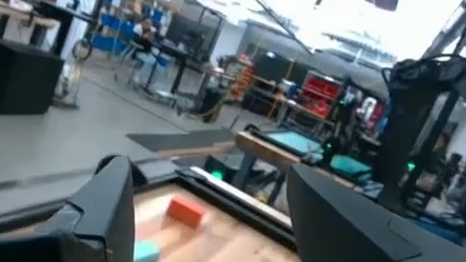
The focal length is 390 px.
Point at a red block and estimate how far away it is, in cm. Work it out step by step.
Location: (183, 210)
Opposite edges: (170, 204), (200, 218)
Apparent size = sqrt((200 - 170)^2 + (218 - 204)^2) = 33 px
True size: about 5.8 cm
Distance from the camera = focal length * true size / apparent size = 390 * 5.8 / 33 = 68.5 cm
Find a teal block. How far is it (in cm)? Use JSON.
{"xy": [146, 249], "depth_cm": 52.5}
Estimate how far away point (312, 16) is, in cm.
505.6
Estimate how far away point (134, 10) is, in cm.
522.7
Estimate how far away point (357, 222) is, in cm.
7.2
